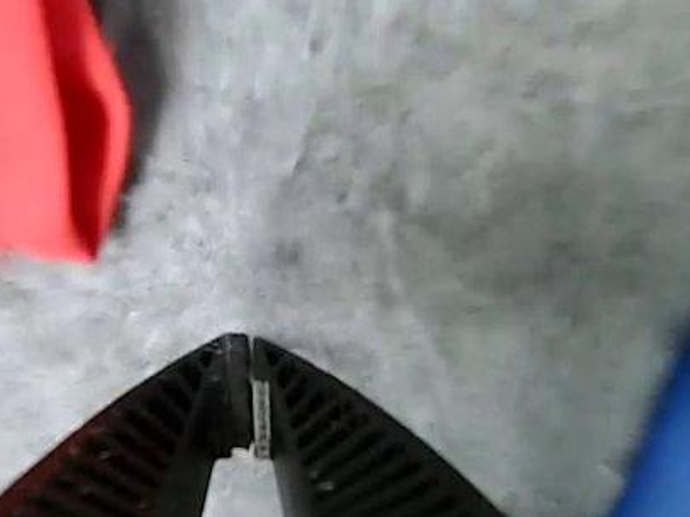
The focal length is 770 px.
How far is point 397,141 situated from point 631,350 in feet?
0.187

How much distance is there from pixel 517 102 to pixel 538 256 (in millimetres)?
27

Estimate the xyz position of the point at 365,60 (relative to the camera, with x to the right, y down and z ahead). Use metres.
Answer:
(0.003, -0.029, 0.112)

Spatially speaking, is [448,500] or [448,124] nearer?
[448,500]

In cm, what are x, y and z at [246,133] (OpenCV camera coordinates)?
(-1.5, -1.9, 11.5)

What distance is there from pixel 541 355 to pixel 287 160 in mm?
57

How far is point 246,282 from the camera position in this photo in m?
0.126

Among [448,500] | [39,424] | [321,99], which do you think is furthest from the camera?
[39,424]

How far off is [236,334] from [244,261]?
0.012m

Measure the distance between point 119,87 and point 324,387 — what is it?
5.1 centimetres

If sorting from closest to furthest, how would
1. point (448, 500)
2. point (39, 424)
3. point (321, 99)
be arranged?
point (448, 500), point (321, 99), point (39, 424)

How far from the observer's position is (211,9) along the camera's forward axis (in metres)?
0.106

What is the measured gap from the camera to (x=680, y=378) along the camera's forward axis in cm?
14.0

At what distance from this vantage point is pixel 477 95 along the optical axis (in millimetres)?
115

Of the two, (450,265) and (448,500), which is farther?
(450,265)

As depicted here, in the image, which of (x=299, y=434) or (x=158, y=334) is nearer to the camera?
(x=299, y=434)

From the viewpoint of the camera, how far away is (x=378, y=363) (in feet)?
0.446

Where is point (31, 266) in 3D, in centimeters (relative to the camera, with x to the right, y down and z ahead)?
(-5.1, 0.1, 12.2)

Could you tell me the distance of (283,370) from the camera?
11.7 centimetres

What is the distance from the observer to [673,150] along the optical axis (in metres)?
0.122

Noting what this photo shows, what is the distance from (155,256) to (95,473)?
0.040 meters

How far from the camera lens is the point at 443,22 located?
4.33 inches

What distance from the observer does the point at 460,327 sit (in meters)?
0.134
